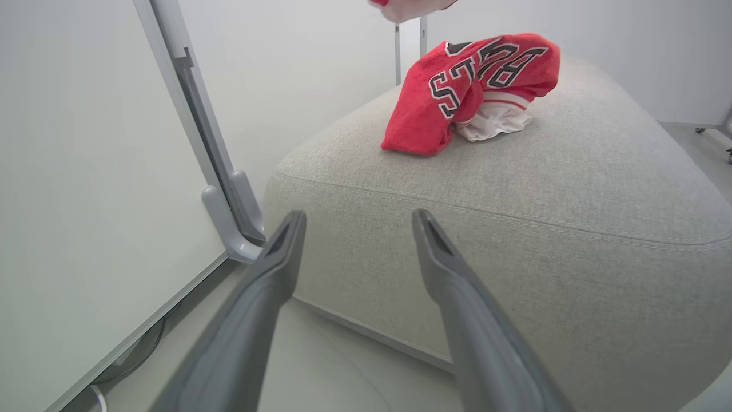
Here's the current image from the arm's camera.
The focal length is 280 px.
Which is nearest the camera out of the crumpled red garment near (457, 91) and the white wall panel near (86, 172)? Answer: The crumpled red garment.
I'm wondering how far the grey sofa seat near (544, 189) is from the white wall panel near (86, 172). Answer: ~60.6 cm.
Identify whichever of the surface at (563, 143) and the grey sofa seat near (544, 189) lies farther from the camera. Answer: The surface at (563, 143).
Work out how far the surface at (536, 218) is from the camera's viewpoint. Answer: ~25.1 cm.
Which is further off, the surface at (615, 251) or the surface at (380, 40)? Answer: The surface at (380, 40).
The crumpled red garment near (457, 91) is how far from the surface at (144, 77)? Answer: ~50.0 cm.
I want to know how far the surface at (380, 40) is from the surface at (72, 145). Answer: ~112.1 cm.
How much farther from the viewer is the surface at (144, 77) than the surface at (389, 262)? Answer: ~13.2 cm.
